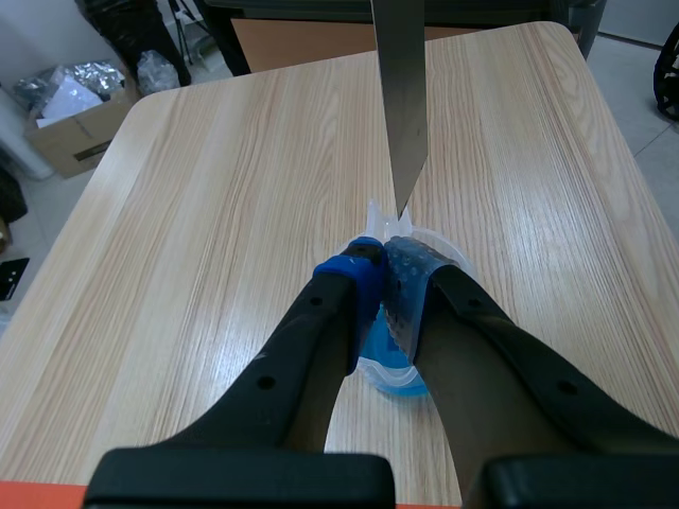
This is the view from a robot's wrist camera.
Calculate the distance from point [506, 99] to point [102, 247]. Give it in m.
Approx. 0.470 m.
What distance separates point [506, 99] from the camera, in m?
Approx. 0.448 m.
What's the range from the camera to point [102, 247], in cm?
Approx. 45.6 cm.
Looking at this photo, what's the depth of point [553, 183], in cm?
Approx. 36.9 cm.
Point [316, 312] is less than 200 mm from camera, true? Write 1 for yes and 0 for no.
1
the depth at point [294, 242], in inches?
Approx. 15.7 in.
